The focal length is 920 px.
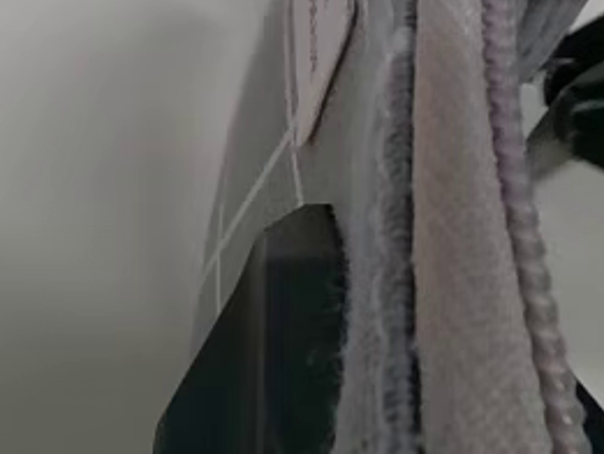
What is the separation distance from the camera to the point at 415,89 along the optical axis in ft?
0.236

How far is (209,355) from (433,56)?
0.030 meters

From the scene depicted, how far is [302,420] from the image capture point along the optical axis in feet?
0.217

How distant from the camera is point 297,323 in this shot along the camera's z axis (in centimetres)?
7.1

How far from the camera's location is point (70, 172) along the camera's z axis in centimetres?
20.4

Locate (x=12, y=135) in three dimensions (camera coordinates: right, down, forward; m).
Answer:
(-0.067, -0.021, 0.207)

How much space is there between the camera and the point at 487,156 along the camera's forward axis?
0.221 feet

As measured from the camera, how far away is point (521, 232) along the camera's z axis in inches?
2.55

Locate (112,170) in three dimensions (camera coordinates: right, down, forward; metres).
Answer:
(-0.043, -0.013, 0.207)

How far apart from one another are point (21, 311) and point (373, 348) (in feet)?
0.423

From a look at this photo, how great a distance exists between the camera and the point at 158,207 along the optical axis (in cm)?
20.3

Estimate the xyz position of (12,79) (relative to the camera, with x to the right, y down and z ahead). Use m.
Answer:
(-0.071, -0.036, 0.219)

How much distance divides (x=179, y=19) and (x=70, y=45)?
0.032 m

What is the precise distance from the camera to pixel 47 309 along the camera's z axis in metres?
0.179

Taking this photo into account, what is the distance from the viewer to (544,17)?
87 millimetres
